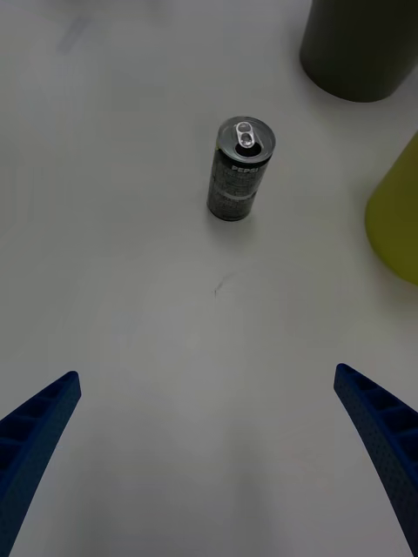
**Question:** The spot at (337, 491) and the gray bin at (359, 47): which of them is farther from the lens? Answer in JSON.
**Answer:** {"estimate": "gray bin at (359, 47)"}

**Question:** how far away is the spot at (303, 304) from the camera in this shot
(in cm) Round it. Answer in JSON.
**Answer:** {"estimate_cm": 36}

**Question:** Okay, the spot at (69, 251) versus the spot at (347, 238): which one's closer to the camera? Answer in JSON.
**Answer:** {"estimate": "spot at (69, 251)"}

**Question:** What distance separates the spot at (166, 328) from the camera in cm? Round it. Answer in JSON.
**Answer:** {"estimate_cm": 33}

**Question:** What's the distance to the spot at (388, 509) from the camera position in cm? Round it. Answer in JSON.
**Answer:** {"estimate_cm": 30}

